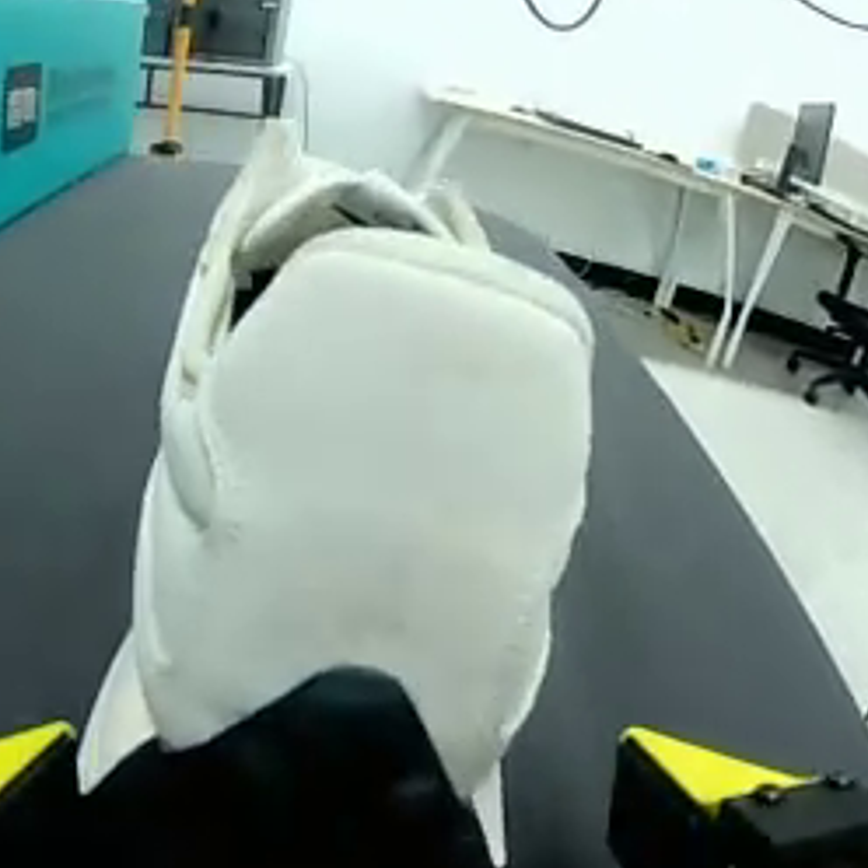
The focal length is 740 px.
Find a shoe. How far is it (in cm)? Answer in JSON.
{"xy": [365, 498], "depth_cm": 8.9}
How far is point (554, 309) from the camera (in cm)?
8.5
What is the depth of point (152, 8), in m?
2.239
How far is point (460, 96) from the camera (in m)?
2.541
